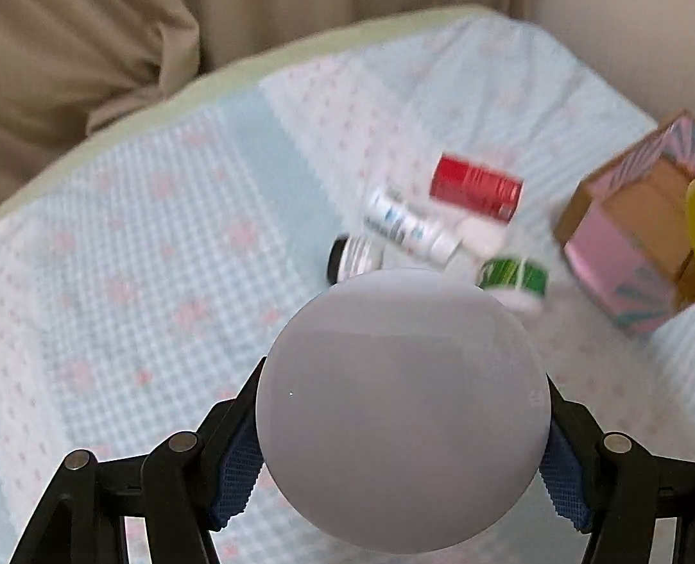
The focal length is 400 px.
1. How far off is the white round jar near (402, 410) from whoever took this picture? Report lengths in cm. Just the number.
8
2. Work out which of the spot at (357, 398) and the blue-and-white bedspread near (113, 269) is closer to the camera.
spot at (357, 398)
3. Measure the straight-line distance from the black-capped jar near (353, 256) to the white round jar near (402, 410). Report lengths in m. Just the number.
0.30
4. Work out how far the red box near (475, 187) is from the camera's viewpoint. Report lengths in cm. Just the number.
41
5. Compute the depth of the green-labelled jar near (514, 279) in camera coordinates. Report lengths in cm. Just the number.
34
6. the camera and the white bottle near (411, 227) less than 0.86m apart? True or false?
true
